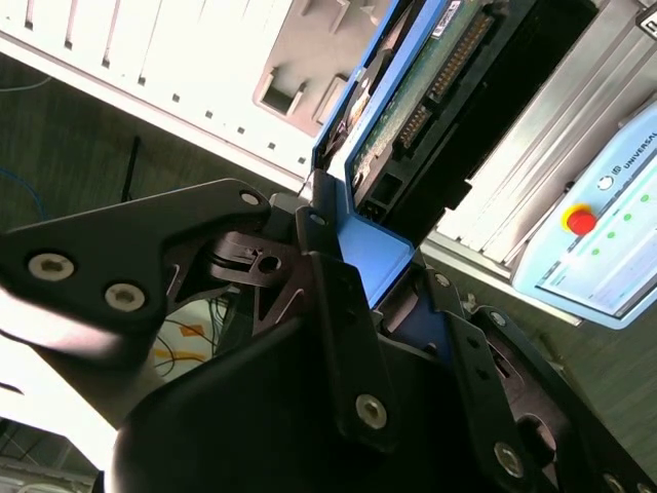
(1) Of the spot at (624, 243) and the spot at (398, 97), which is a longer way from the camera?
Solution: spot at (624, 243)
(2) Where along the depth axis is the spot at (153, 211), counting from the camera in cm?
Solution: 8.8
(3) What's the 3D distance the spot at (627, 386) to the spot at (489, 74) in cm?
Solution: 242.2
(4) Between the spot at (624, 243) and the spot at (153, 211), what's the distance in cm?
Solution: 60.5
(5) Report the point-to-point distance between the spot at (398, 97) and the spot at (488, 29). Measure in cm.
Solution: 4.0
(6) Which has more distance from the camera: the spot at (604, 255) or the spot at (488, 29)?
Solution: spot at (604, 255)
